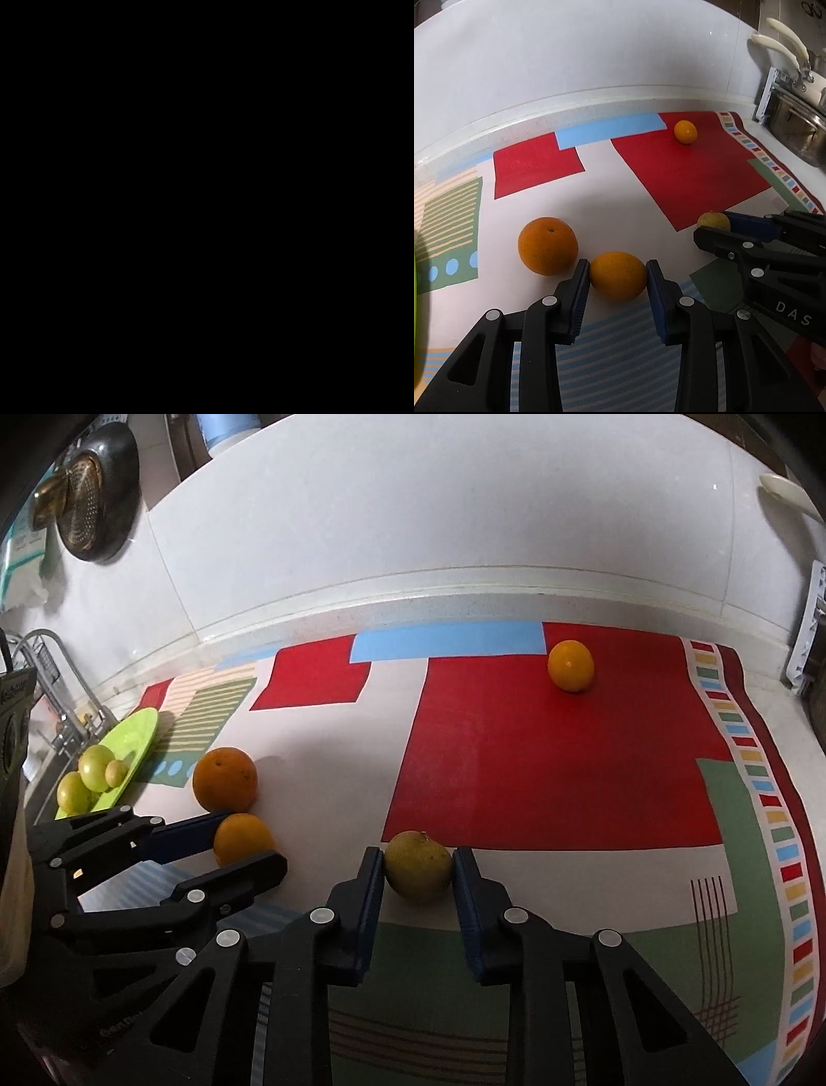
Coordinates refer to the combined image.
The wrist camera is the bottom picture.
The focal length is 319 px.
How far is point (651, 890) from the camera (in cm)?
10.1
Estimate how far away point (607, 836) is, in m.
0.123
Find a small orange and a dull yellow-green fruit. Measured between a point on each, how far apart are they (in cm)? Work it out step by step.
Small orange: pixel (570, 667), depth ≈ 17.2 cm
Dull yellow-green fruit: pixel (419, 867), depth ≈ 10.7 cm
Offset across the image ≈ 13.4 cm
Depth offset = 17.2 - 10.7 = 6.5 cm
Total distance = √(offset across the image² + depth offset²) = √(13.4² + 6.5²) = 14.9 cm
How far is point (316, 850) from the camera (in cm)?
14.5
